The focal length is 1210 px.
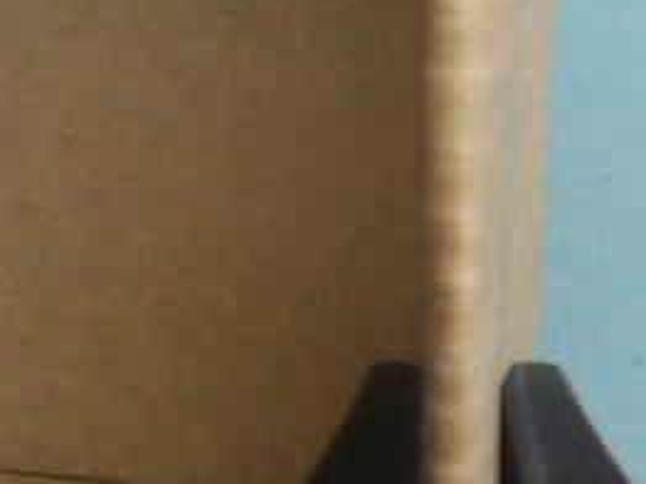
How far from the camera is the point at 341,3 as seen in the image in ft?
0.575

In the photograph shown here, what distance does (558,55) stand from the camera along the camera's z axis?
51.2 centimetres

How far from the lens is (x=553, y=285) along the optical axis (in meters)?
0.477

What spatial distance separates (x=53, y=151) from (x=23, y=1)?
2.4 centimetres

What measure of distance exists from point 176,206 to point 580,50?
1.165ft

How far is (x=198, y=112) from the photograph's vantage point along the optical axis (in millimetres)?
186

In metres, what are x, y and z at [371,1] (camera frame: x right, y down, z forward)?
(0.007, -0.035, 0.174)

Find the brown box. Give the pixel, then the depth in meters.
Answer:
(35, 90), 0.192 meters

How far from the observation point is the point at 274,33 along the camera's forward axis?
180mm

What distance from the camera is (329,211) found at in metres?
0.185

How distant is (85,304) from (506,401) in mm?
107

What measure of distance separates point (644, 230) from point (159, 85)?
335mm

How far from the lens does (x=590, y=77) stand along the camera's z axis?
1.666 feet

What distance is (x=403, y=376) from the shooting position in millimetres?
116

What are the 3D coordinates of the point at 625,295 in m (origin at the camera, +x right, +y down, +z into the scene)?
(0.119, 0.021, 0.474)
